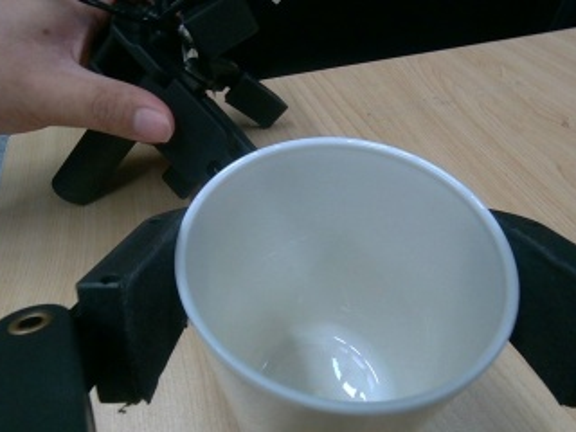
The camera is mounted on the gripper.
**Question:** Depth to the white cup near (348, 288), please.
**Answer:** Around 13.6 centimetres.

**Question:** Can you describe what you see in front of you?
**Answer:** An empty white cup sits between two black gripper fingers above a light wooden table, while a person's hand holds a black mechanical device behind it.

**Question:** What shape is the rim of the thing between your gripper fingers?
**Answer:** round

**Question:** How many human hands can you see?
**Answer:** You can see one human hand.

**Question:** camera to the spot at (393, 126) distance pls
**Answer:** Around 29.4 centimetres.

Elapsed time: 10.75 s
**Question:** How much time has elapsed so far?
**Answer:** 10.75 seconds have elapsed.

**Question:** distance the spot at (393, 126) and the white cup near (348, 288)
**Answer:** Around 19.2 centimetres.

**Question:** Which lies at a shorter distance from the camera: the spot at (31, 242) or the spot at (297, 198)?
**Answer:** The spot at (297, 198).

